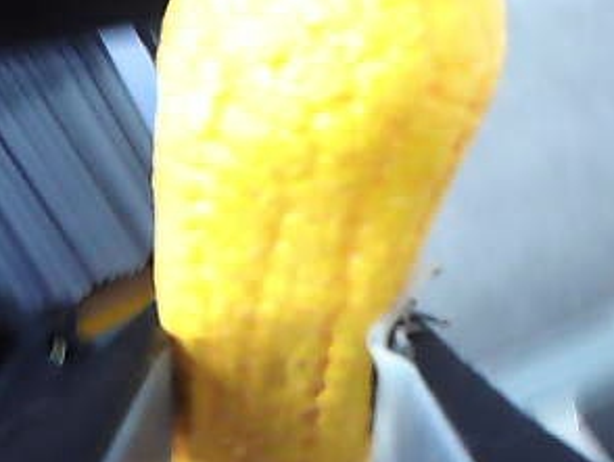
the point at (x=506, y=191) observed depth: 63 centimetres
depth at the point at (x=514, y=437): 10 centimetres
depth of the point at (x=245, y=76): 10 centimetres
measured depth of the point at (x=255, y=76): 10 centimetres
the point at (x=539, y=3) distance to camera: 77 centimetres
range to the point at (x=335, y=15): 9 centimetres
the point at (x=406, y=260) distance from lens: 11 centimetres
